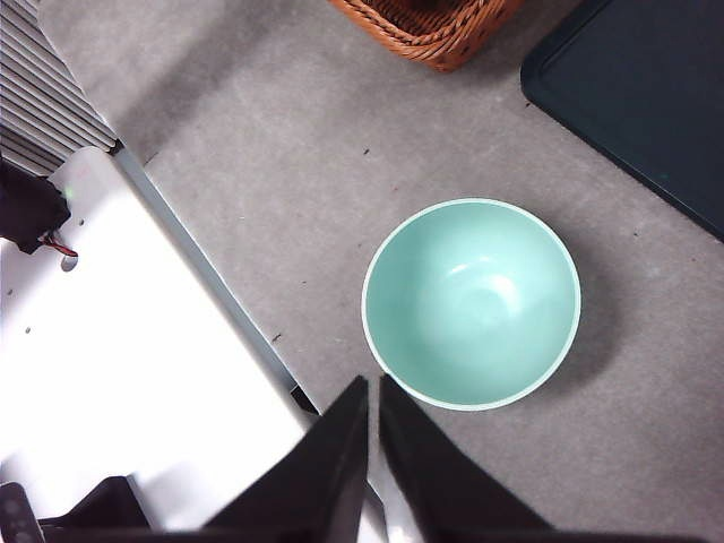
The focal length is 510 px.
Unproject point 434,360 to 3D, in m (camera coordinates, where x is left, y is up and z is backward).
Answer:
(-0.040, -0.056, -0.316)

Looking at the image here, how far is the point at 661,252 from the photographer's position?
30.7 centimetres

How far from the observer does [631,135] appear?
0.33 meters

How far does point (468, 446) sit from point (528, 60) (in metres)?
0.27

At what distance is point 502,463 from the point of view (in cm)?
30.1

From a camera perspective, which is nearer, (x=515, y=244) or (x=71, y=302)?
(x=515, y=244)

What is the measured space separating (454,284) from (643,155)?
0.14m

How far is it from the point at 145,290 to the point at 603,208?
0.35m

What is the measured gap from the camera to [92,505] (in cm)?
34.7

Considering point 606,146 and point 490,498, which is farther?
point 606,146

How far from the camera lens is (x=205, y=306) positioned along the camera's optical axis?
0.39 m

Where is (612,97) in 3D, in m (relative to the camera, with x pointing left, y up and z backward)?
(-0.161, 0.115, -0.342)

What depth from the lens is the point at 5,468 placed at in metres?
0.41

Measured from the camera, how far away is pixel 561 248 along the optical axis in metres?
0.27

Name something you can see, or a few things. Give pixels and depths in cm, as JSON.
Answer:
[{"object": "empty teal bowl", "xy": [472, 303], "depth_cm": 32.8}]

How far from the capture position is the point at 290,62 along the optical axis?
0.45m

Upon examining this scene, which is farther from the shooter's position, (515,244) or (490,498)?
(515,244)

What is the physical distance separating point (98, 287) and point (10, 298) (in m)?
0.10
